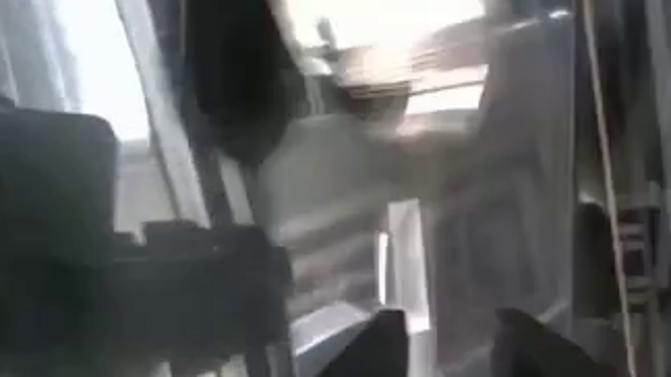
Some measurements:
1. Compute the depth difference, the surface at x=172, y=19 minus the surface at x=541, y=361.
The surface at x=172, y=19 is farther by 55mm.
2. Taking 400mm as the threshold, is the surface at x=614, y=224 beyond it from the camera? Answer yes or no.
No.
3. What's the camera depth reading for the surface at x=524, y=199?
Depth: 180mm.
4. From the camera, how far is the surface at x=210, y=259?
I'd estimate 144mm.
